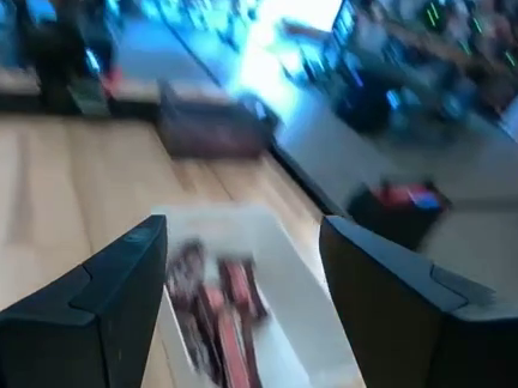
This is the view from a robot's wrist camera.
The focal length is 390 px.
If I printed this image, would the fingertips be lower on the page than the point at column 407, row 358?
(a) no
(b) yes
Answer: a
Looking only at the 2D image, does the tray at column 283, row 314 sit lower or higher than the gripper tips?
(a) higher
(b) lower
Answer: b
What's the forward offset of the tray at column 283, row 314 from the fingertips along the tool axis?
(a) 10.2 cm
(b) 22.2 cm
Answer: b
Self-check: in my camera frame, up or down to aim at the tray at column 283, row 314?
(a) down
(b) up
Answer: a
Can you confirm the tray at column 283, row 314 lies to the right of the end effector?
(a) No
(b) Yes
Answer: b
